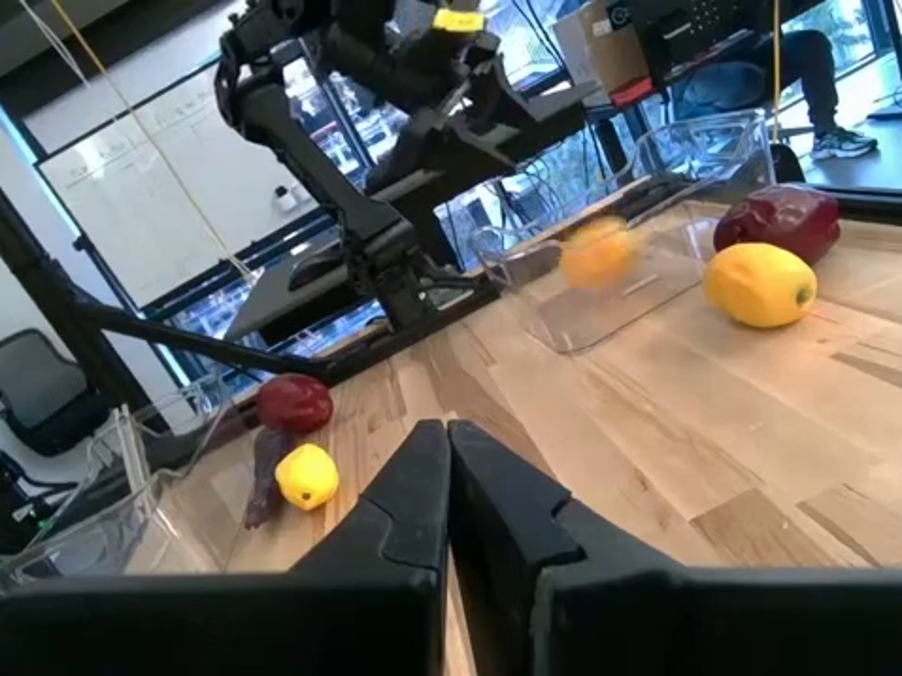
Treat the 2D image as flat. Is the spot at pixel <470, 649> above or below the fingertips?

below

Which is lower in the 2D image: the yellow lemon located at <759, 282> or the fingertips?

the fingertips

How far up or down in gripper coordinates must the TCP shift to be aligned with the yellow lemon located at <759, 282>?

5.2 cm down

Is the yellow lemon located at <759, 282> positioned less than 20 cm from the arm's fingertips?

no

